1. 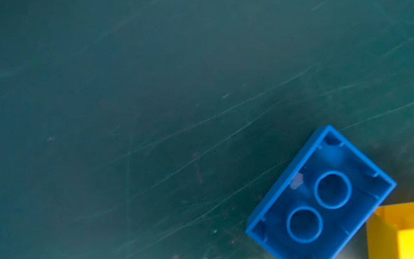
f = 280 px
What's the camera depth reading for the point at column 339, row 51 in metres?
The camera is 0.115 m from the point at column 339, row 51.
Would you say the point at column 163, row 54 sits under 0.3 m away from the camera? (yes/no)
yes
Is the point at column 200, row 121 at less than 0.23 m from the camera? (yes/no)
yes
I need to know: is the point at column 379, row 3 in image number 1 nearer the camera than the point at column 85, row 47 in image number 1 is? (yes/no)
yes
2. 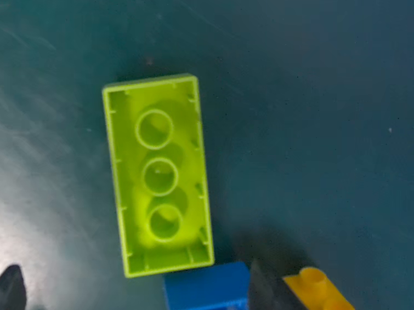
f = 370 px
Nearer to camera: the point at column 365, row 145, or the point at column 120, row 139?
That's the point at column 120, row 139.
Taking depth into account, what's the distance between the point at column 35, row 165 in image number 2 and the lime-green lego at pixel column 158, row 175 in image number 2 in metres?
Roughly 0.047 m in a straight line.
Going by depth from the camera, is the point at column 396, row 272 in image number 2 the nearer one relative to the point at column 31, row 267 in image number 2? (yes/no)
no
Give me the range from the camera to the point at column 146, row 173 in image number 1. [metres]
The point at column 146, row 173 in image number 1 sits about 0.133 m away.
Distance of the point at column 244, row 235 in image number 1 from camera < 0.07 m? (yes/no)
no
